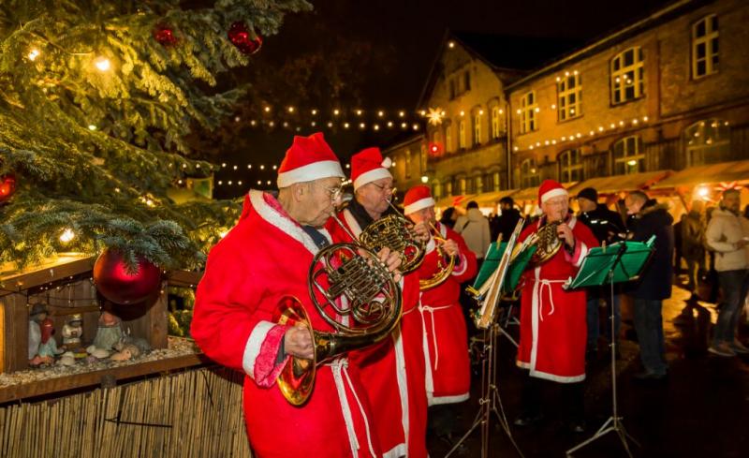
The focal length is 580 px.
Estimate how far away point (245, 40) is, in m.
5.06
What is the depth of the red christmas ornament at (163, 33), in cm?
472.7
